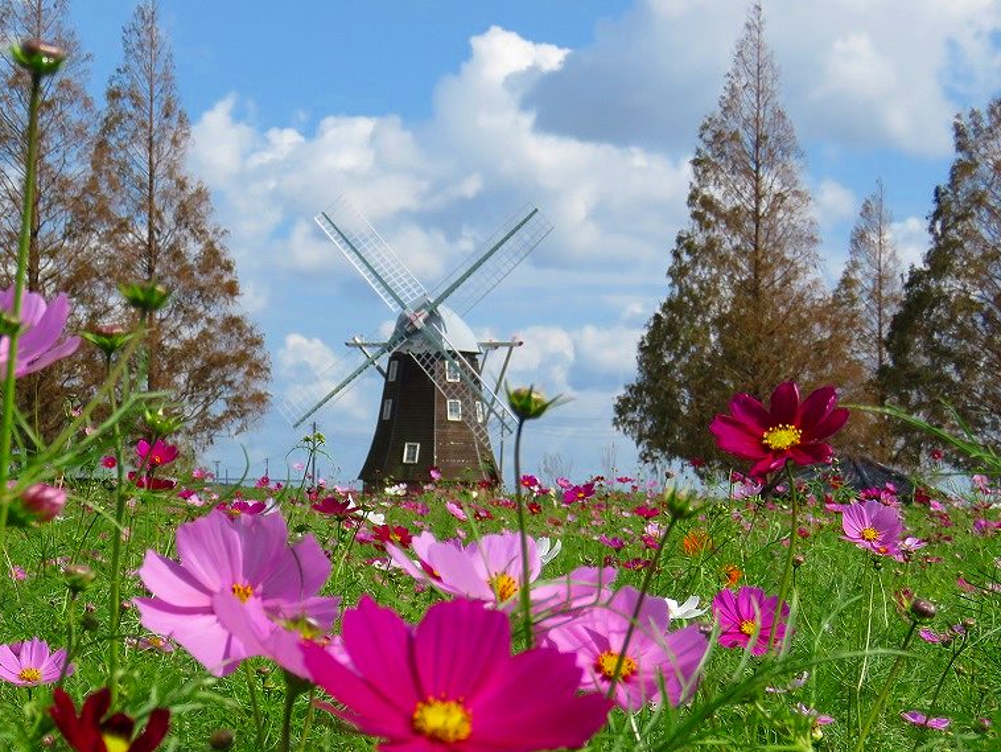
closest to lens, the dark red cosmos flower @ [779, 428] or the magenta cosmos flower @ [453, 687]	magenta cosmos flower
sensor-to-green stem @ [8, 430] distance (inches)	20
